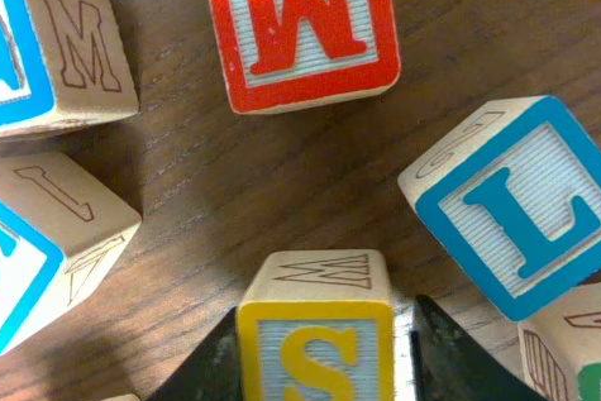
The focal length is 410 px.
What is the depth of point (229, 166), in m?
0.106
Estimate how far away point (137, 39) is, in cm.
10.2
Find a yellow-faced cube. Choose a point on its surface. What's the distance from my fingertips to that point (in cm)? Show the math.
Where the fingertips would meet: at (319, 338), depth ~ 9.5 cm
Yellow-faced cube: at (315, 309), depth ~ 7.4 cm
Ahead = object depth - fingertip depth = 7.4 - 9.5 = -2.1 cm
Right of the fingertips ~ -0.1 cm
Down from the fingertips ~ -1.3 cm
Distance = sqrt(ahead**2 + right**2 + down**2) = sqrt((-2.1)**2 + (-0.1)**2 + (-1.3)**2) = 2.5 cm
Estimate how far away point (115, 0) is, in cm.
10.1
